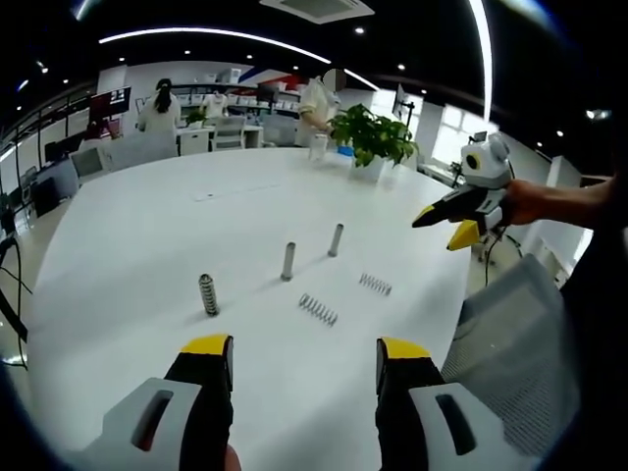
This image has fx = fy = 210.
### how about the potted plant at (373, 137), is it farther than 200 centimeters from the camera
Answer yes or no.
no

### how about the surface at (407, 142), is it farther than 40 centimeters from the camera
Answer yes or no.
yes

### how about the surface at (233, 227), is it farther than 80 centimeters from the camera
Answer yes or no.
no

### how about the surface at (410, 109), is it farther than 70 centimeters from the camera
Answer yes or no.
yes

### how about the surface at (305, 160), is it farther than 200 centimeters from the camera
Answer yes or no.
no

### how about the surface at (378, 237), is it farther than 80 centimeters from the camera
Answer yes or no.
no

